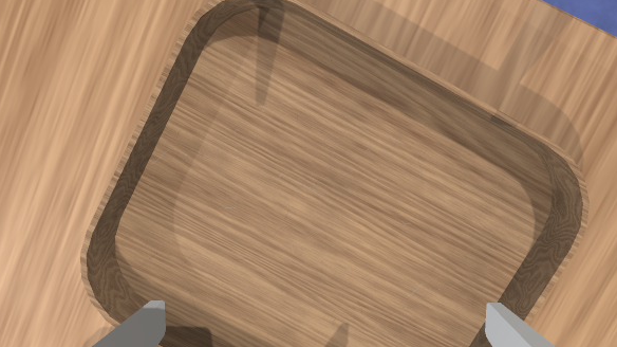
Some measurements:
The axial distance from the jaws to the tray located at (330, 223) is 13.1 centimetres.
